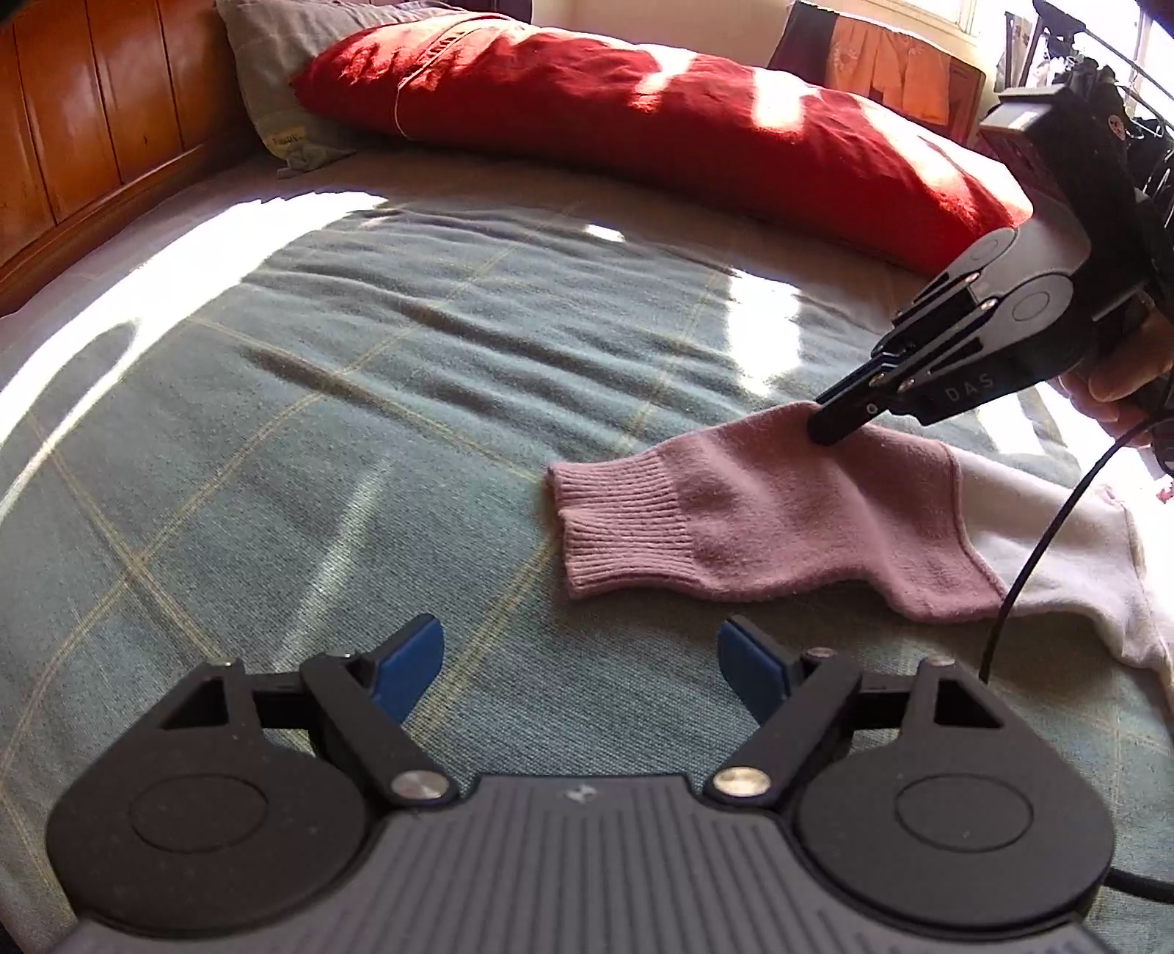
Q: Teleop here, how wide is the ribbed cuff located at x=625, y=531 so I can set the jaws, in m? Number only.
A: 0.052
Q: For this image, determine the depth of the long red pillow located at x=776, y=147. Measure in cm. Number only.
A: 43.9
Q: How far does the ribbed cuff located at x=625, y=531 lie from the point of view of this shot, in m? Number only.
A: 0.221
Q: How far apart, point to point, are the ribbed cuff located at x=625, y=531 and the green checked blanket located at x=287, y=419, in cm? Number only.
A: 18.3
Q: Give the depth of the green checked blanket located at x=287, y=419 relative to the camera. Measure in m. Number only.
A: 0.254
